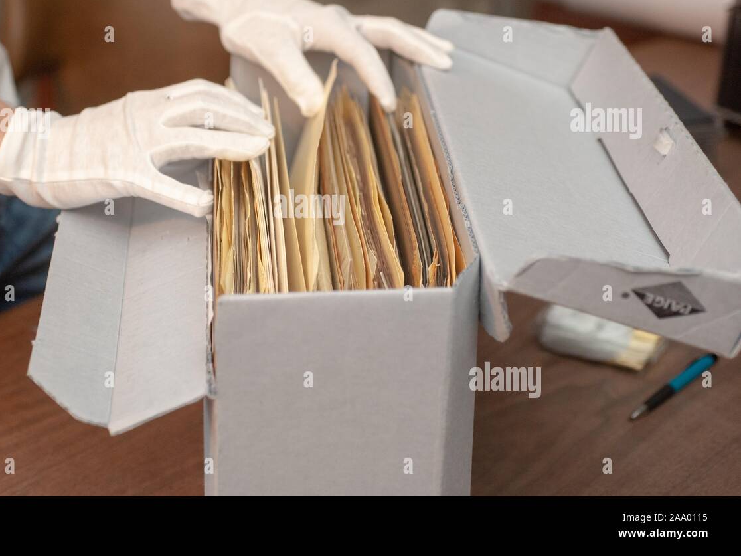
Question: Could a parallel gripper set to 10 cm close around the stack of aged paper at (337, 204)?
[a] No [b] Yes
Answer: [a]

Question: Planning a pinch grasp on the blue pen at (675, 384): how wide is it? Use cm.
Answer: 1.2 cm

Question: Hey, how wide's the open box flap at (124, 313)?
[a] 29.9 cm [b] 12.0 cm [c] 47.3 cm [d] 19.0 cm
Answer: [b]

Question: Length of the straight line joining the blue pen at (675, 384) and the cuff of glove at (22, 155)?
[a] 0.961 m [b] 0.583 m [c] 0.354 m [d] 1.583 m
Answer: [b]

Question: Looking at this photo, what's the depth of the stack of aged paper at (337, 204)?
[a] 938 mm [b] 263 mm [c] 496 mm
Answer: [a]

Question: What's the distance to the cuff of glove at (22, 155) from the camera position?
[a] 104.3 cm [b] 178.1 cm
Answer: [a]

